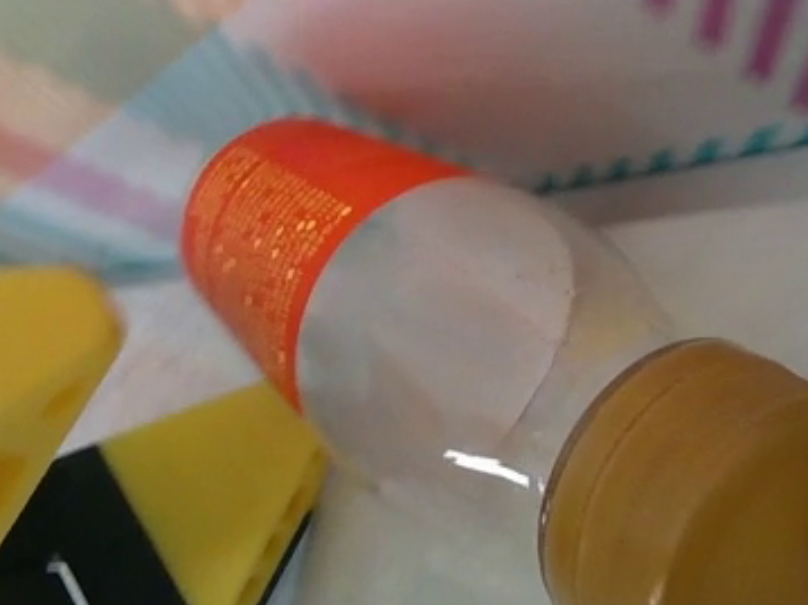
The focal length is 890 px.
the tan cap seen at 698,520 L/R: right
